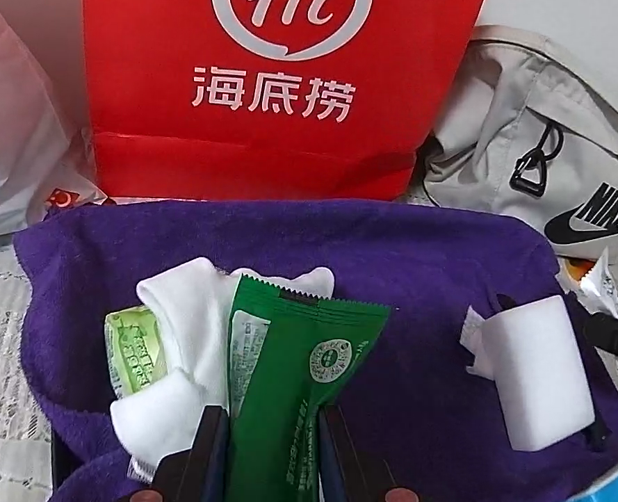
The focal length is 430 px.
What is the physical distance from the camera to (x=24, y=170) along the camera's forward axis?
216 mm

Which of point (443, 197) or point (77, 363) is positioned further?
point (443, 197)

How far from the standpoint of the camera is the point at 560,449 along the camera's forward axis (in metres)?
0.210

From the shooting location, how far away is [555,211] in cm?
32.4

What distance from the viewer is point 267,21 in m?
0.209

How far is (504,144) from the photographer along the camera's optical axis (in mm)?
310

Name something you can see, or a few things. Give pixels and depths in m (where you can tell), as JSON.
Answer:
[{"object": "long green packet", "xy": [306, 357]}, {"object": "purple towel", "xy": [418, 273], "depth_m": 0.289}, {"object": "pale green sachet", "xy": [133, 350], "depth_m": 0.176}, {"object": "white glove", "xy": [195, 329], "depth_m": 0.142}, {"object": "white foam block", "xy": [543, 370], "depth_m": 0.203}, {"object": "red paper bag", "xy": [279, 2], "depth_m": 0.201}]

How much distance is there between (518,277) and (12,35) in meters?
0.376

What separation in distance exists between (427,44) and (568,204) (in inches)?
7.55

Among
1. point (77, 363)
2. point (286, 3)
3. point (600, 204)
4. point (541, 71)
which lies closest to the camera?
point (77, 363)

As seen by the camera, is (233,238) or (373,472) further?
(233,238)

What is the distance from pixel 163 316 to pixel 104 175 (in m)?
0.171

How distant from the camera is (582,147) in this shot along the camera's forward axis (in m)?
0.294

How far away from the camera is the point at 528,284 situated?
29.5 cm

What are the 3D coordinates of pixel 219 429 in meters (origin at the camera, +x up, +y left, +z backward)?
(-0.045, 0.023, -0.100)

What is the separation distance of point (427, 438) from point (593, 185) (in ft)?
0.872

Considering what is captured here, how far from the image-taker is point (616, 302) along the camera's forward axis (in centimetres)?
20.0

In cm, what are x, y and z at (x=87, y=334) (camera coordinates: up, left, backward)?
(-3.7, 10.2, -17.6)
